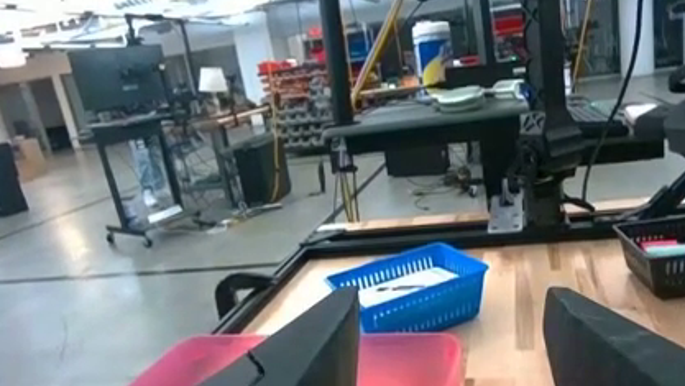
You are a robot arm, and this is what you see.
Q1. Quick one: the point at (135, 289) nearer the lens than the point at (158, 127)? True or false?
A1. true

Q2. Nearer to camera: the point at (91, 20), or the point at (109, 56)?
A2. point at (109, 56)

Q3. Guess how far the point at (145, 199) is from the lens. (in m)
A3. 3.93

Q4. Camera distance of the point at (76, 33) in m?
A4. 4.79

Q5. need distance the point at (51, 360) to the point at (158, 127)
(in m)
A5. 1.87

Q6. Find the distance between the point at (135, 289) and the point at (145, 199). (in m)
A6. 1.21

